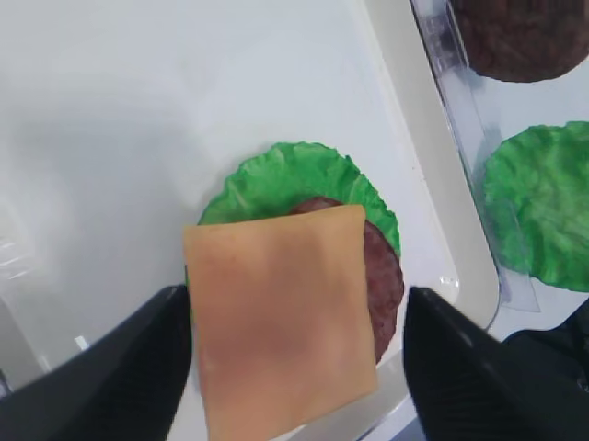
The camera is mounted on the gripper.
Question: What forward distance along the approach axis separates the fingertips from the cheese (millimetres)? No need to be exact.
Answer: approximately 35 millimetres

